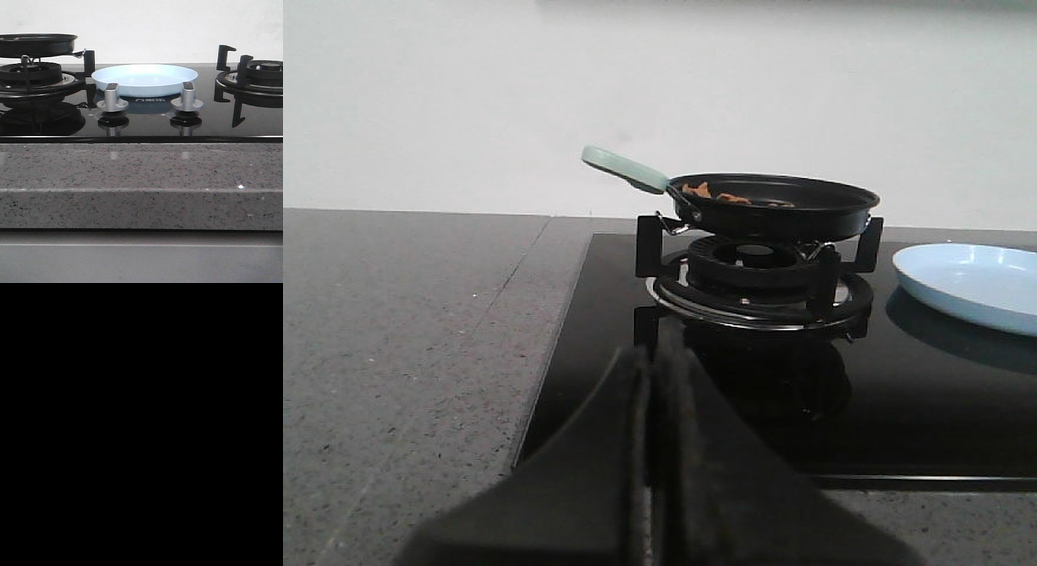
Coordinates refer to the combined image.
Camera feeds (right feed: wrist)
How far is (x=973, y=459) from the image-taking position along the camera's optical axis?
0.27m

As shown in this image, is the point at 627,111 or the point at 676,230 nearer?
the point at 676,230

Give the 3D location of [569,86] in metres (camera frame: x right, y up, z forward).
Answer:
(-0.108, 0.201, 0.687)

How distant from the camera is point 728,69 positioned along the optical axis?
0.69 m

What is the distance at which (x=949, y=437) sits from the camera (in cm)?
28.8

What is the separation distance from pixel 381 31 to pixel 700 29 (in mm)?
363

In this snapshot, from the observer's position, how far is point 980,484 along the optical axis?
0.26 m

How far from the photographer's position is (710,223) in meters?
0.41

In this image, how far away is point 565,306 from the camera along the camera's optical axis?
1.467ft

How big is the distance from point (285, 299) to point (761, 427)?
0.38m

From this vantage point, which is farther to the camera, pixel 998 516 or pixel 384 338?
pixel 384 338

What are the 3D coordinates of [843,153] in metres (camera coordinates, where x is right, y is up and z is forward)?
(0.227, 0.130, 0.724)

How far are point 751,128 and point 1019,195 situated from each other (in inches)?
14.27

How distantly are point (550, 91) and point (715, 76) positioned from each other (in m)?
0.20

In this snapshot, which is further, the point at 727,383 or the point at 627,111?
the point at 627,111

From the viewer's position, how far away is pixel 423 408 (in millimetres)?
305

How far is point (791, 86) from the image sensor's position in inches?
27.39

